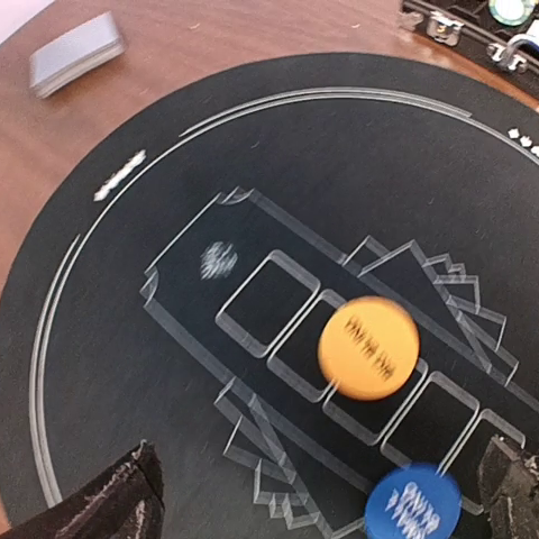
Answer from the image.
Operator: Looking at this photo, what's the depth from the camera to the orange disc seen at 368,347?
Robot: I'd estimate 18.5 cm.
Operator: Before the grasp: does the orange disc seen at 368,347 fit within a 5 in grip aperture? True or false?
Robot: True.
